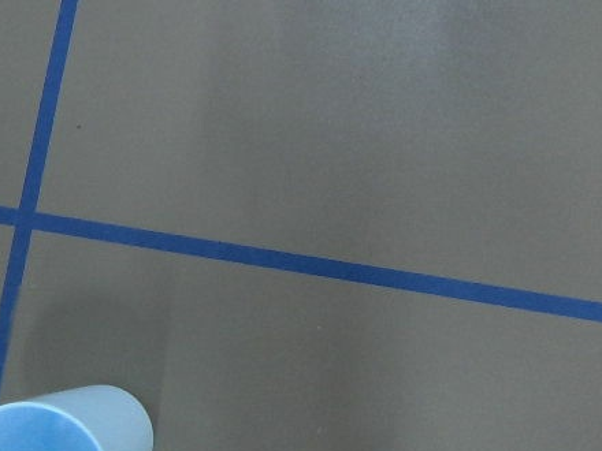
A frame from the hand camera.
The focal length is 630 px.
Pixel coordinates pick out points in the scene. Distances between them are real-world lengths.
Prompt: Say how far pixel (x=323, y=160) is from pixel (x=439, y=64).
Response: 0.082 m

Prompt: Camera distance of pixel (x=86, y=263)?
Response: 0.354 m

Prompt: Estimate the distance from the camera to pixel (x=323, y=160).
Response: 0.344 m

Prompt: Is pixel (x=119, y=403) less than 0.2 m out from the lens?
Response: no

Prompt: How far is pixel (x=439, y=64) from me, looking through this camera?
Response: 0.339 m

Prompt: i need the depth for pixel (x=504, y=175)
Response: 0.336 m

